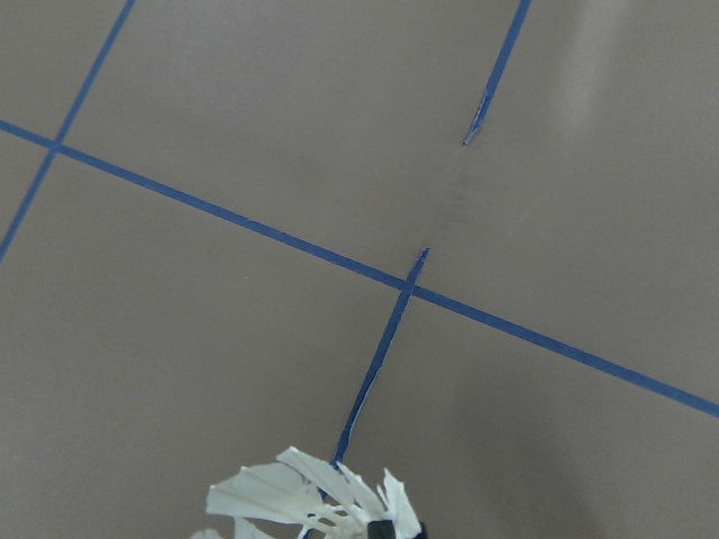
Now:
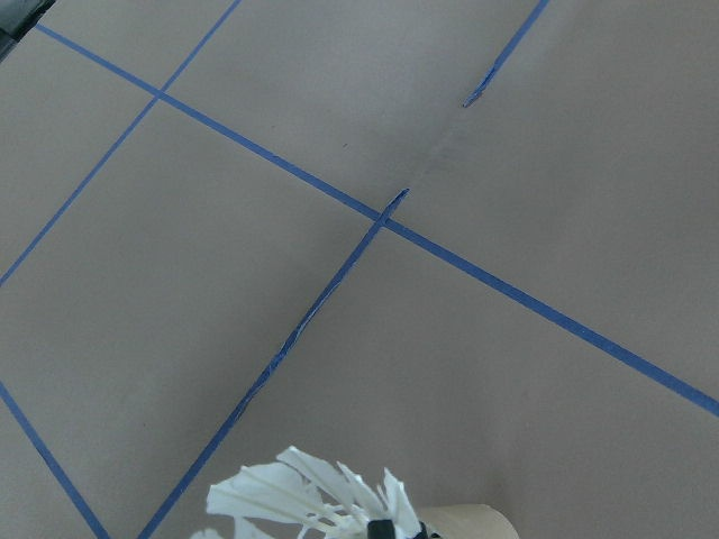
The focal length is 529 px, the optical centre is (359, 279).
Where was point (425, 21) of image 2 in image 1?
[390, 37]
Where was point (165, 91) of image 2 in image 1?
[63, 142]
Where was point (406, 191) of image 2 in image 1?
[426, 251]
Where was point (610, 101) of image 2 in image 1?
[617, 129]
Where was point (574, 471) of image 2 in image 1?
[669, 519]
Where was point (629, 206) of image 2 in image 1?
[660, 243]
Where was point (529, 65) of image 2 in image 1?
[524, 90]
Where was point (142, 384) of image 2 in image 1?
[168, 529]
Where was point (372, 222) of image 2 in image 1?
[398, 292]
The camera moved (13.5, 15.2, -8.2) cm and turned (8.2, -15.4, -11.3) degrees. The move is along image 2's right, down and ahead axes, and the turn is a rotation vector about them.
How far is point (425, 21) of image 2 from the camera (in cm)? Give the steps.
Same point in image 1: (390, 37)
Lens distortion: small
Without the rotation = (390, 37) rotated by (-8.2, 15.4, 11.3) degrees = (573, 136)
Parallax in x = 573 - 425 = 148 px
Pixels from centre = 573 - 359 = 214 px
Depth = (focal length * move right - pixels from centre * move ahead) / parallax = (529 * 13.5 - 214 * (-8.2)) / 148 = (7141.5 - (-1754.8)) / 148 = 8896.3 / 148 = 60.1 cm
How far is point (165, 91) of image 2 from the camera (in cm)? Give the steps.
Same point in image 1: (63, 142)
Lens distortion: small
Without the rotation = (63, 142) rotated by (-8.2, 15.4, 11.3) degrees = (254, 194)
Parallax in y = 194 - 91 = 103 px
Pixels from centre = 194 - 279 = -85 px
Depth = (focal length * move down - pixels from centre * move ahead) / parallax = (529 * 15.2 - (-85) * (-8.2)) / 103 = (8040.8 - 697) / 103 = 7343.8 / 103 = 71.3 cm
